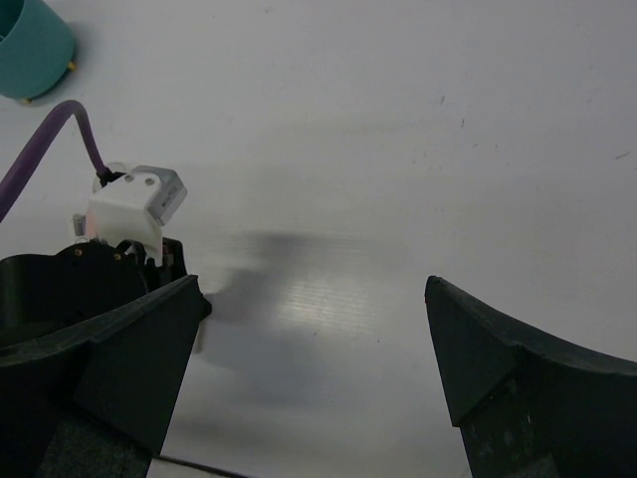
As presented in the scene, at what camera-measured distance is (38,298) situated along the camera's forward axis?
183 mm

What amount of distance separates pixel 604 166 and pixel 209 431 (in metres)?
0.46

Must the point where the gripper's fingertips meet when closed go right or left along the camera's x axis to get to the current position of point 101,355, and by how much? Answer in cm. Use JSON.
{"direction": "left", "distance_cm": 4.4}

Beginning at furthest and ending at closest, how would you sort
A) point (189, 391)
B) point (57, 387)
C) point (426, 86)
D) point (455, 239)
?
point (426, 86) → point (189, 391) → point (455, 239) → point (57, 387)

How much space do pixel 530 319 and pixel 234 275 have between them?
0.958 feet

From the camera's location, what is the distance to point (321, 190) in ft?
1.39

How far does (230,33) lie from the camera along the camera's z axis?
523 mm

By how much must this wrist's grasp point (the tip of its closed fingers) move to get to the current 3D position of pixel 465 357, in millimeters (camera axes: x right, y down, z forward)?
(44, 14, -43)

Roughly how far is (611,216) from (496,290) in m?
0.12

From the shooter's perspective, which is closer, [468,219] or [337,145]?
[468,219]

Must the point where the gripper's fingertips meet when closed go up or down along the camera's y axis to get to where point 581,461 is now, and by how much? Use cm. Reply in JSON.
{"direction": "down", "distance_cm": 1.7}

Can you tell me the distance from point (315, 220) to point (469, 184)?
0.16 meters

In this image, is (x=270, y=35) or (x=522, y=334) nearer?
(x=522, y=334)

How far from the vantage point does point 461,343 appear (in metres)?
0.11

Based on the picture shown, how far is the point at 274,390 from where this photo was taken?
379 millimetres

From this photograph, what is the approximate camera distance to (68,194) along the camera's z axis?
1.688 ft

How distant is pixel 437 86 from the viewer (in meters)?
0.42

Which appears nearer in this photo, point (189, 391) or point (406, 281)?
point (406, 281)

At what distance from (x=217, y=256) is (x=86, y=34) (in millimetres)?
448

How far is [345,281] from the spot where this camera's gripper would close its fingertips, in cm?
24.4

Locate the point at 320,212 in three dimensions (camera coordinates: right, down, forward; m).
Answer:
(-0.007, -0.025, 0.418)

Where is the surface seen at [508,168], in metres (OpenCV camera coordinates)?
(0.178, -0.066, 0.382)

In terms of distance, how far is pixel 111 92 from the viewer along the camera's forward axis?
54.8 cm

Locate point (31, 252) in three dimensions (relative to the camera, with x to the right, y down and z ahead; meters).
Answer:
(-0.386, 0.021, 0.504)

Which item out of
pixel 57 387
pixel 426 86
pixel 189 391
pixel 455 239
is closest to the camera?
pixel 57 387

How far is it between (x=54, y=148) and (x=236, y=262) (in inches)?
13.59

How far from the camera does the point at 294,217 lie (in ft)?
1.39
